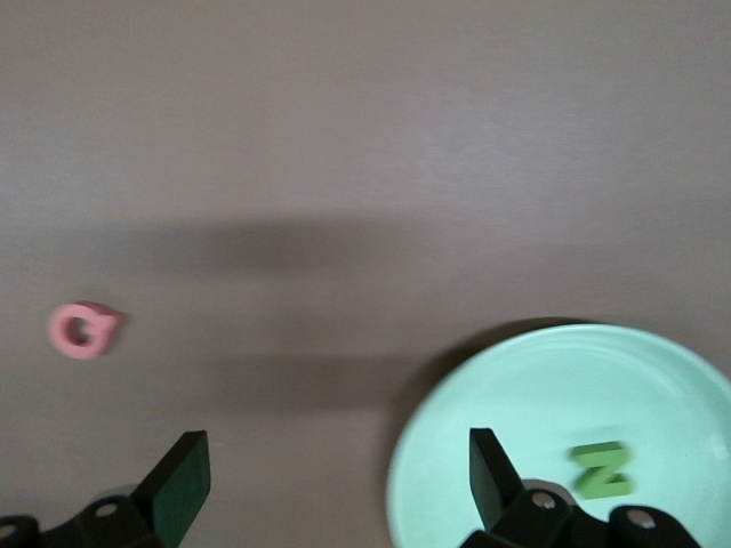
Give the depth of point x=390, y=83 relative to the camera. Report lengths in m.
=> 0.230 metres
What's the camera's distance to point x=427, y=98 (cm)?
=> 23.0 centimetres
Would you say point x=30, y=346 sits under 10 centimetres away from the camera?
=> no
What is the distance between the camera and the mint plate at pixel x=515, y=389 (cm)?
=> 24.8 centimetres
